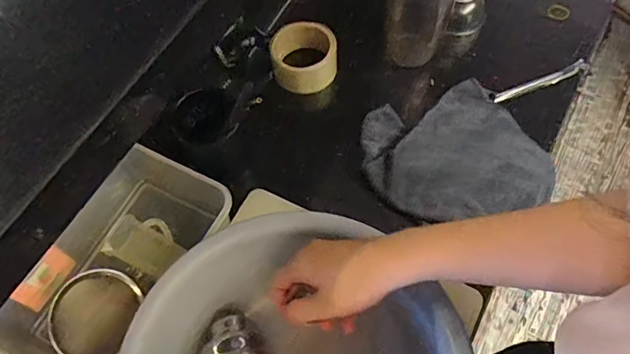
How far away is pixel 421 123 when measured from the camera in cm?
66.1

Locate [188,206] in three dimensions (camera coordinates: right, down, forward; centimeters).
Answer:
(-16.7, 3.9, 65.5)

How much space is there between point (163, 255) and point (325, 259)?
0.244 meters

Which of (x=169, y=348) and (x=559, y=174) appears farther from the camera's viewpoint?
(x=559, y=174)

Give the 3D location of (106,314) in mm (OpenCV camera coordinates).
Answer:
(-227, 149, 539)

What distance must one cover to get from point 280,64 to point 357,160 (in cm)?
16.8

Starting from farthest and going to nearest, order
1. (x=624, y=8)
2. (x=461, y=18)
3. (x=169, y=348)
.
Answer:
(x=624, y=8) > (x=461, y=18) > (x=169, y=348)

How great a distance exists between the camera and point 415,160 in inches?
24.79

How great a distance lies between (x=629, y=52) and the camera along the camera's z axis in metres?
1.755

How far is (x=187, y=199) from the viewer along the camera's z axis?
65.6 centimetres

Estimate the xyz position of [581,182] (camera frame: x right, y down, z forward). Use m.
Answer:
(0.866, 0.018, 1.618)

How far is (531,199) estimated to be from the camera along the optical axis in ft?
2.003

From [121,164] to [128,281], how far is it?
0.501ft

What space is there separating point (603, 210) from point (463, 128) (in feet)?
0.952

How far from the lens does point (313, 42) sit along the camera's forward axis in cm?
67.9

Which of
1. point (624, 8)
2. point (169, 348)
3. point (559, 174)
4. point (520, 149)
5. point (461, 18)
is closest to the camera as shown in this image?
point (169, 348)

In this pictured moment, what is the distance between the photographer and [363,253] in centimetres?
43.1

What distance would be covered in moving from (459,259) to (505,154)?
0.272 m

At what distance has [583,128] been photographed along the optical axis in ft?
5.544

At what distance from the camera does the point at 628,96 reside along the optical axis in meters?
1.740

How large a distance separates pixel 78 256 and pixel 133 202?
9.0cm

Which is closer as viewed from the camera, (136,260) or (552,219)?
(552,219)

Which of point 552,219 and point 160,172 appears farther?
point 160,172
